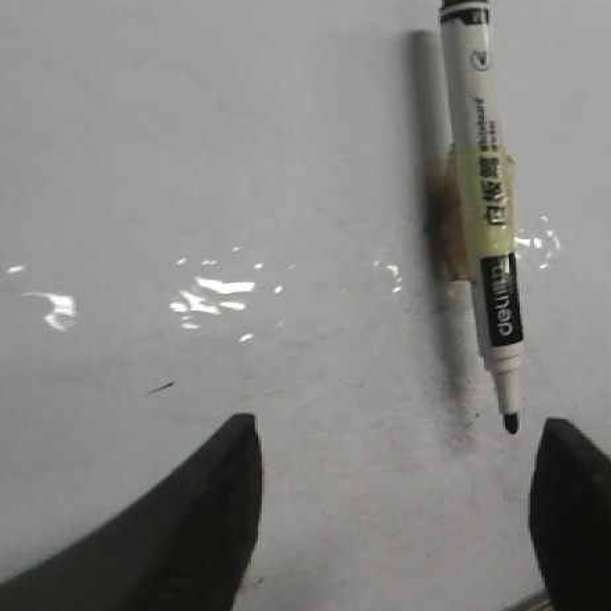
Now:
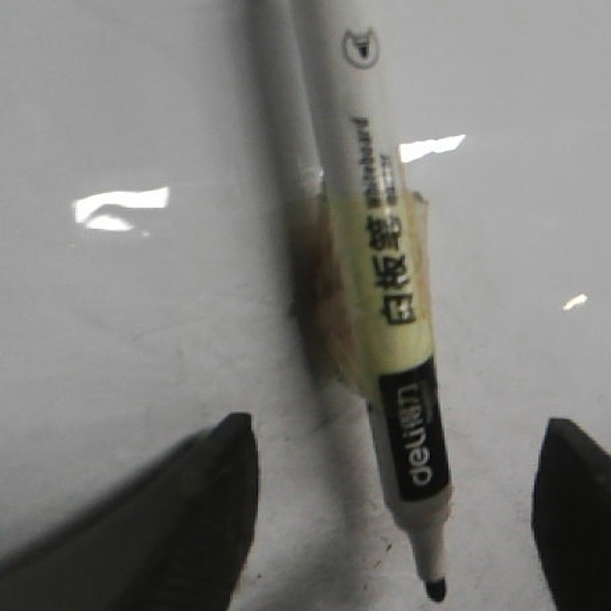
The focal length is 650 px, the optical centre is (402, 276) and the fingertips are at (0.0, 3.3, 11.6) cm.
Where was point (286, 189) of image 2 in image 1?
[428, 152]
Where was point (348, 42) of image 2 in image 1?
[474, 57]
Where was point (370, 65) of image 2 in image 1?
[486, 69]
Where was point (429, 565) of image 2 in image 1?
[507, 400]
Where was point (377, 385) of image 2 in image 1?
[479, 265]
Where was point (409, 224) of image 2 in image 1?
[504, 167]
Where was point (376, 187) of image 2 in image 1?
[485, 139]
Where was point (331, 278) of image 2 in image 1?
[453, 202]
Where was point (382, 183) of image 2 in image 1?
[489, 137]
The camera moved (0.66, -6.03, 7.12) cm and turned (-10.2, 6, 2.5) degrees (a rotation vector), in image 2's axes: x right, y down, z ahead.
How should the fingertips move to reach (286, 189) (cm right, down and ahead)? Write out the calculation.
Match in image 1: (428, 152)
Lens distortion: small
With the camera's turn undone = (428, 152) rotated by (10.2, -6, -2.5) degrees = (351, 27)
Parallax in y = 27 − 189 = -162 px
Pixels from centre = 27 − 276 = -249 px
Depth = (focal length × move down − pixels from centre × move ahead) / parallax = (650 × (-6.03) − (-249) × 7.12) / (-162) = (-3919.5 − (-1772.88)) / (-162) = -2146.62 / (-162) = 13.3 cm
Right of the camera = (x − centre x) × depth / focal length = (286 − 402) × 13.3 / 650 = -2.4 cm
Down from the camera = (y − centre y) × depth / focal length = (189 − 276) × 13.3 / 650 = -1.8 cm
From the fingertips = (right, down, depth) − fingertips = (-2.4, -1.8, 13.3) − (0.0, 3.3, 11.6) = (-2.4, -5.1, 1.7) cm
Would the fingertips close on that exact spot? no
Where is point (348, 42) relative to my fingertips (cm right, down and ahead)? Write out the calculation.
Match in image 1: (474, 57)
Lens distortion: small
With the camera's turn undone = (474, 57) rotated by (10.2, -6, -2.5) degrees = (396, -82)
Parallax in y = -82 − 42 = -124 px
Pixels from centre = -82 − 276 = -358 px
Depth = (focal length × move down − pixels from centre × move ahead) / parallax = (650 × (-6.03) − (-358) × 7.12) / (-124) = (-3919.5 − (-2548.96)) / (-124) = -1370.54 / (-124) = 11.1 cm
Right of the camera = (x − centre x) × depth / focal length = (348 − 402) × 11.1 / 650 = -0.9 cm
Down from the camera = (y − centre y) × depth / focal length = (42 − 276) × 11.1 / 650 = -4.0 cm
From the fingertips = (right, down, depth) − fingertips = (-0.9, -4.0, 11.1) − (0.0, 3.3, 11.6) = (-0.9, -7.3, -0.5) cm
Would the fingertips close on that exact spot? no
